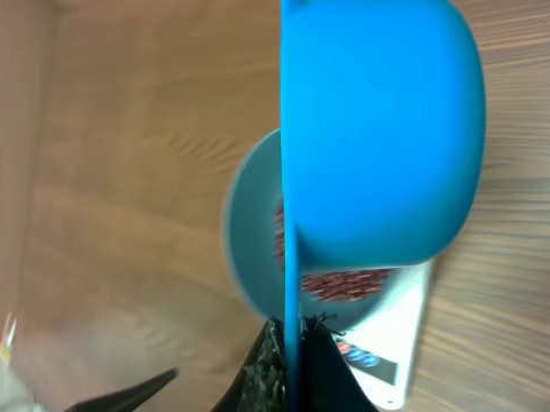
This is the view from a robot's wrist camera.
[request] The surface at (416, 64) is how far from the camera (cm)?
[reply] 8.3 cm
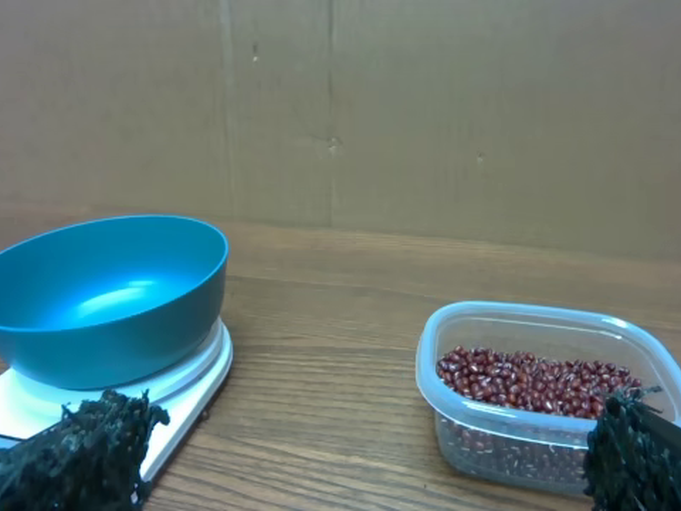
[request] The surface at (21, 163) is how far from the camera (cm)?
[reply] 74.0 cm
